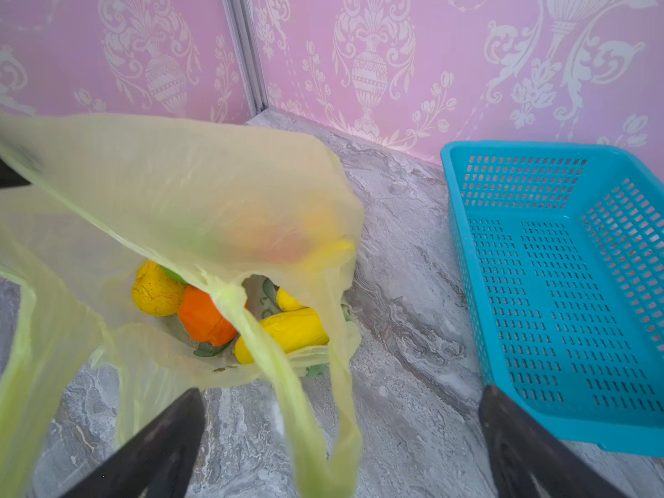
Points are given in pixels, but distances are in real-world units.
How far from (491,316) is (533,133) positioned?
35.3cm

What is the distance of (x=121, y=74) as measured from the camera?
1.643ft

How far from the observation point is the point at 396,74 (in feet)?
1.66

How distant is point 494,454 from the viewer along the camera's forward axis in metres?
0.09

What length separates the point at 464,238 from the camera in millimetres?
298

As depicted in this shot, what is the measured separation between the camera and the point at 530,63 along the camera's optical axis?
38.7 centimetres

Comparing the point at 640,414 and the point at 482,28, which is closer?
the point at 640,414

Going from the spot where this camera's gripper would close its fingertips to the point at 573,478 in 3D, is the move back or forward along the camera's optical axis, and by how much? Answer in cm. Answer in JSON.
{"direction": "back", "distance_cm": 3.7}

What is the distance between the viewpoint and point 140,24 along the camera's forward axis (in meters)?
0.49

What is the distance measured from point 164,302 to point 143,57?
1.501 ft

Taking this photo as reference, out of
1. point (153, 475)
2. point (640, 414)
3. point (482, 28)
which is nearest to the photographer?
point (153, 475)

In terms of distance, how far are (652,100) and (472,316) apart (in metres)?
0.35

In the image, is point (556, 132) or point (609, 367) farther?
point (556, 132)

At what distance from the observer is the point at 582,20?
333 mm

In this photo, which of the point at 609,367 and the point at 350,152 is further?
the point at 350,152

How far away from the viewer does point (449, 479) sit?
26.4cm

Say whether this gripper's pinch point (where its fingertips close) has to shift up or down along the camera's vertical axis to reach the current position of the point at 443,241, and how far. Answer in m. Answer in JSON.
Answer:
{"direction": "up", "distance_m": 0.059}

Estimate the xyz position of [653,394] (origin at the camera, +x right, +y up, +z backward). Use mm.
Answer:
(343, -146, -292)

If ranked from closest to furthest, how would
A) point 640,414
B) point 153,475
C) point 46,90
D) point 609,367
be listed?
point 153,475 < point 640,414 < point 609,367 < point 46,90

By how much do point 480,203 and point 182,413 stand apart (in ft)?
1.58

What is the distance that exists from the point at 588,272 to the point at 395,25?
1.526 feet

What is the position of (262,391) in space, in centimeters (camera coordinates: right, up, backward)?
(-7.7, -14.8, -31.7)

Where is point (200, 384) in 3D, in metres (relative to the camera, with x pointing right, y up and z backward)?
(-0.129, -0.125, -0.281)

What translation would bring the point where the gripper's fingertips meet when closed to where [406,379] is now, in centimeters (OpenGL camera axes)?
(8.4, -9.0, -22.2)

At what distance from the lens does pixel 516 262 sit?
0.40 meters

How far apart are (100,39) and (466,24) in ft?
1.90

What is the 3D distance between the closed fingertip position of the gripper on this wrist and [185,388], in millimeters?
232
